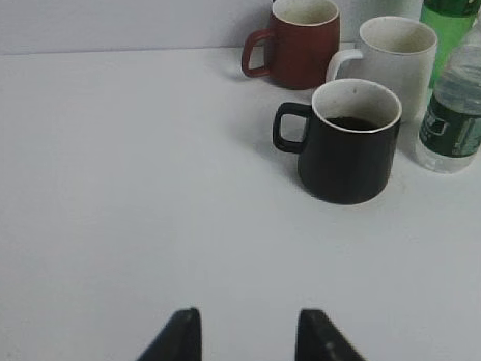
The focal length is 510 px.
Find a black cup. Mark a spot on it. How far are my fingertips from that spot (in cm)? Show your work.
Where the fingertips would meet: at (248, 360), depth ≈ 12.0 cm
Black cup: at (345, 149), depth ≈ 44.4 cm
Forward = object depth − fingertip depth = 44.4 − 12.0 = 32.4 cm
Right of the fingertips ≈ 9.2 cm
Down from the fingertips ≈ -8.7 cm
Distance = √(forward² + right² + down²) = √(32.4² + 9.2² + (-8.7)²) = 34.8 cm
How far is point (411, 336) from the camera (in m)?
0.391
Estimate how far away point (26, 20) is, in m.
0.630
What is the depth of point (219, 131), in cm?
56.1
